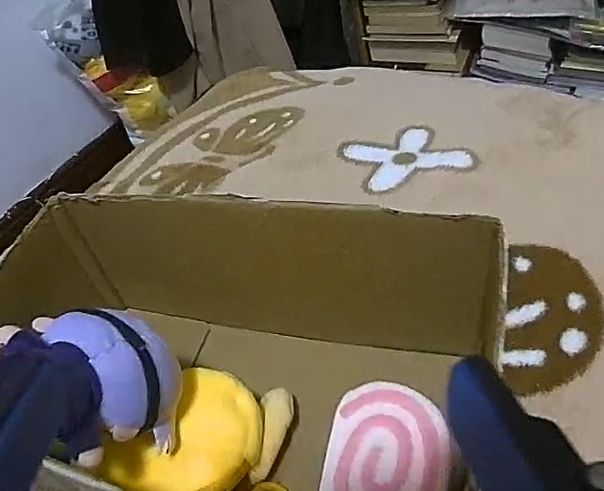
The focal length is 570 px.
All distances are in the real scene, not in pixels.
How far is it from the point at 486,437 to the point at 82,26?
122.0 centimetres

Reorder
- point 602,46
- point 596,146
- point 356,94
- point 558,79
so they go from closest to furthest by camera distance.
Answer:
point 596,146, point 356,94, point 602,46, point 558,79

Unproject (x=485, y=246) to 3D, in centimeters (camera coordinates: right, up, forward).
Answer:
(8.2, -0.1, 24.4)

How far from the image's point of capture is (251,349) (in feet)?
1.129

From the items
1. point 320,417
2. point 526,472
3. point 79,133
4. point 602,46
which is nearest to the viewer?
point 526,472

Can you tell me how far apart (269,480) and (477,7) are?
1.039 m

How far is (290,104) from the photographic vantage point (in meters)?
0.594

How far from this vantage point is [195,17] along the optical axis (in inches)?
44.16

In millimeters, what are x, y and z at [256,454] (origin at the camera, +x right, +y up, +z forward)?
(-21, -105, 269)

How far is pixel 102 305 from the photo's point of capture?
35.9cm

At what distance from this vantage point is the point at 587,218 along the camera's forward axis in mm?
371

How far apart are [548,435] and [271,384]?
25.0cm

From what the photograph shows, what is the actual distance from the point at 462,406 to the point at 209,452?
181mm

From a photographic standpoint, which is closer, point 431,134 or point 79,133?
point 431,134

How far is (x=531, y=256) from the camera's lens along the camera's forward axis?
0.355 m

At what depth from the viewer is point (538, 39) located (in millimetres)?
1030

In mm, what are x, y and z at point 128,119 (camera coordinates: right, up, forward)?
(-402, 292, 1253)

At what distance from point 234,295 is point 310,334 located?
0.169ft

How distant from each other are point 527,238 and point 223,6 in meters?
0.955

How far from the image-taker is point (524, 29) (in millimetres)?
1031

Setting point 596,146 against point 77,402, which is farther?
point 596,146

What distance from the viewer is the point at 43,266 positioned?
302 mm

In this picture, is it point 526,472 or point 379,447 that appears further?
point 379,447
